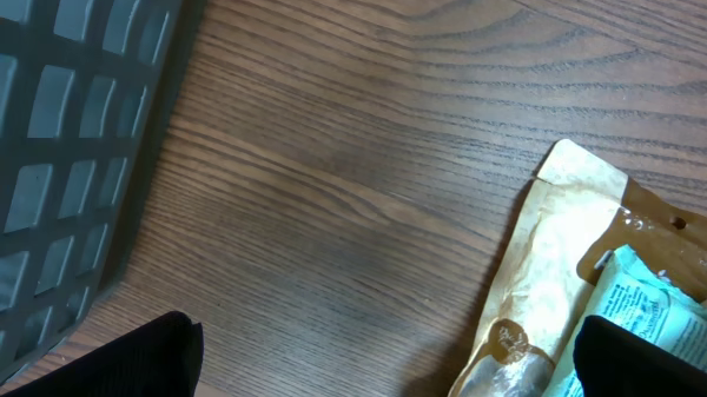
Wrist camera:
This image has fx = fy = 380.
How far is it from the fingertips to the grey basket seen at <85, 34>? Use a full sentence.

The grey basket seen at <85, 34> sits 15.1 cm from the gripper's fingertips.

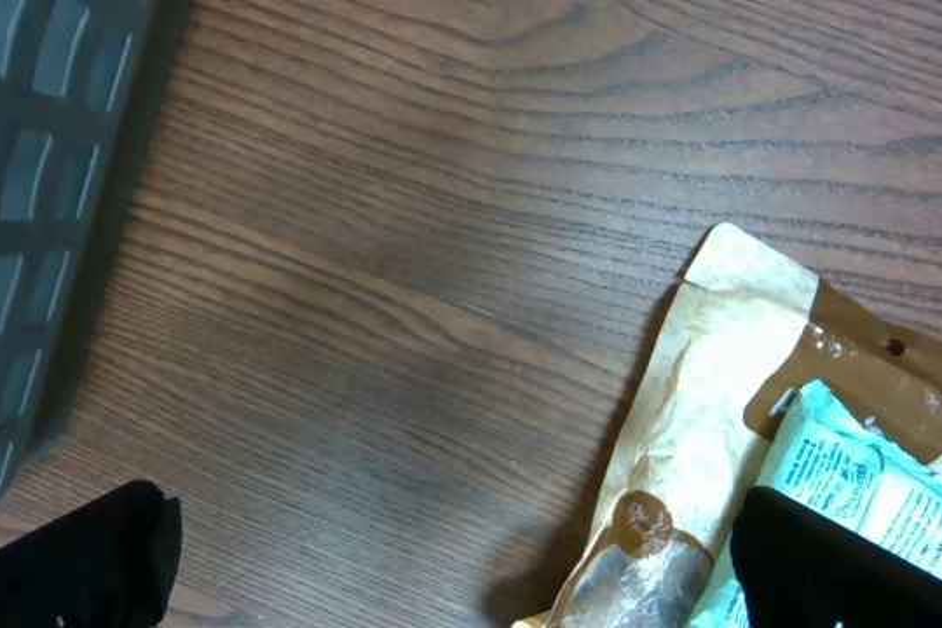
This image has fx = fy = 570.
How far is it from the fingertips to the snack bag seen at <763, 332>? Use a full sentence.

The snack bag seen at <763, 332> sits 16.1 cm from the gripper's fingertips.

